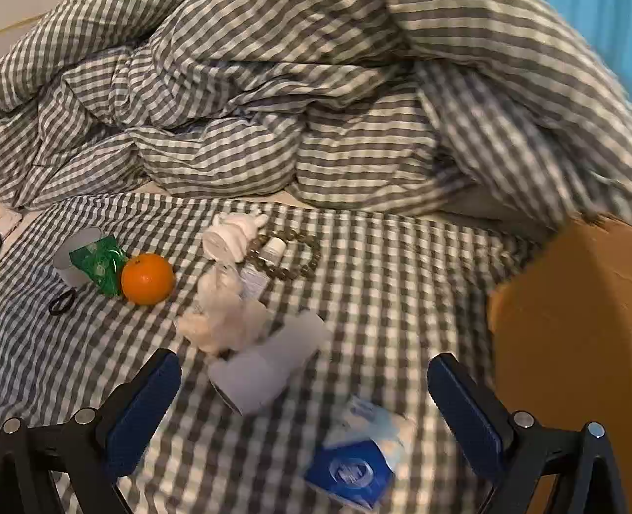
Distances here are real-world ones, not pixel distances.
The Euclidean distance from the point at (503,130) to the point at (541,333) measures 178 mm.
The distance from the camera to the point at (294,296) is 290 mm.
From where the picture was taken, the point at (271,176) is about 374 mm away.
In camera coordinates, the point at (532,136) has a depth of 201 mm.
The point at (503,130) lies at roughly 221 mm from the camera.
